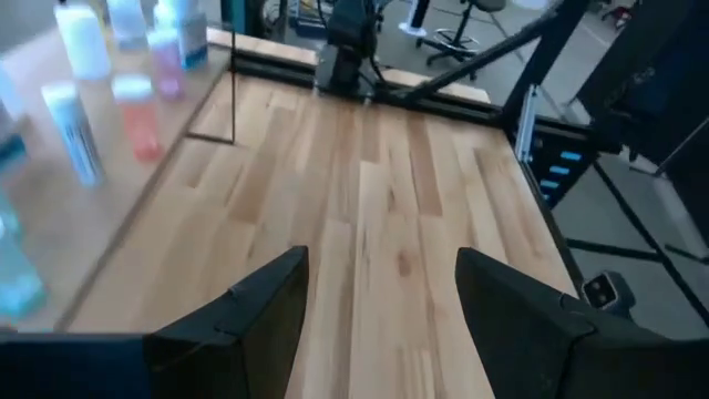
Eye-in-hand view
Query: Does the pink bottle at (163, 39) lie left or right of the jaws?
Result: left
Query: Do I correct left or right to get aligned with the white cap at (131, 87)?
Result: left
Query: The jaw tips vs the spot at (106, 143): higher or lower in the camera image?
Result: lower
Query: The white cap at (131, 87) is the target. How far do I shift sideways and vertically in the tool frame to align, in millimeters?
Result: left by 177mm, up by 46mm
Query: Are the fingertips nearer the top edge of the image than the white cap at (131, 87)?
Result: no
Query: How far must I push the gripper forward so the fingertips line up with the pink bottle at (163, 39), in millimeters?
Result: 258mm
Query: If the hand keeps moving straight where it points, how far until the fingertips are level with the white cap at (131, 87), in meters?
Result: 0.178m
